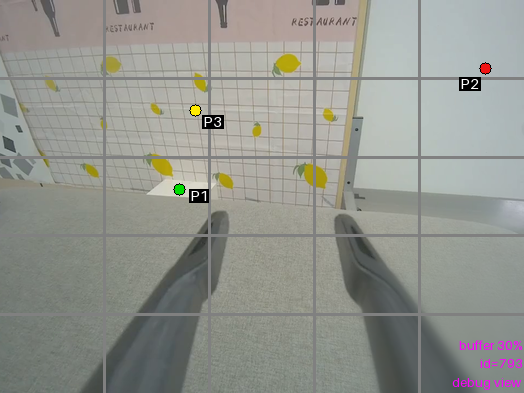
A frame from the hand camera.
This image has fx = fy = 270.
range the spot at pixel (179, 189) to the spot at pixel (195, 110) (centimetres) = 29.8
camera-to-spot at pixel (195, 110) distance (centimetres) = 94.5
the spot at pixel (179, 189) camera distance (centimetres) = 104.2
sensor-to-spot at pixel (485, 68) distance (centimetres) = 85.0
